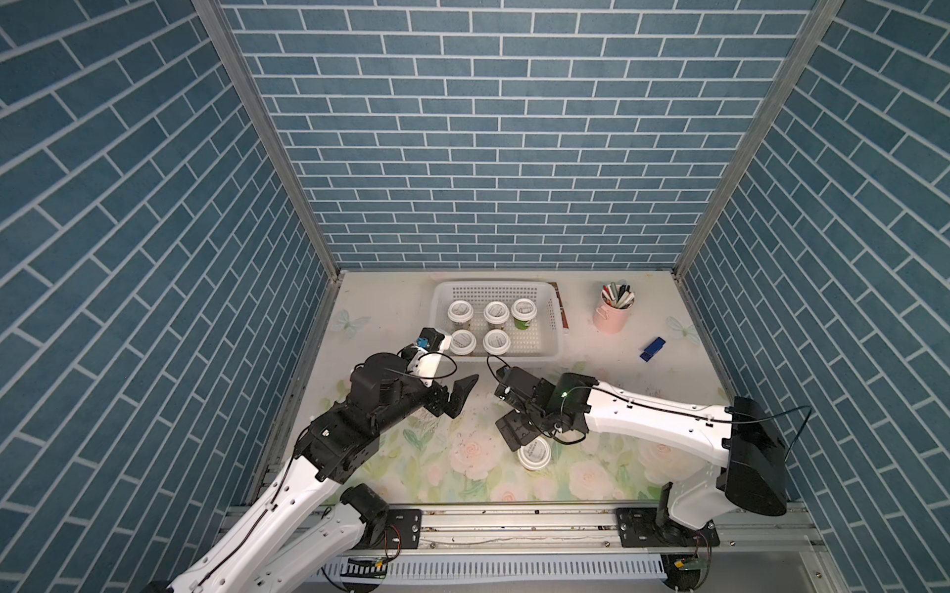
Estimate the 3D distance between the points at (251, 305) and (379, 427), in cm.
53.8
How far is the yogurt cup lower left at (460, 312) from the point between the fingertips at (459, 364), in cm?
34.4
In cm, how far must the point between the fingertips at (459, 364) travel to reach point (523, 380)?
14.3
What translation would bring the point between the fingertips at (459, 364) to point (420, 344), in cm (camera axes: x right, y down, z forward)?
-4.9, -5.4, -12.9
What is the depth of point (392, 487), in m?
0.804
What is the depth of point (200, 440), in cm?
69.9
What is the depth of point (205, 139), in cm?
71.2
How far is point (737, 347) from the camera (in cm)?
99.4
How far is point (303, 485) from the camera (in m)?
0.450
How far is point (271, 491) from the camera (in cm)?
44.6
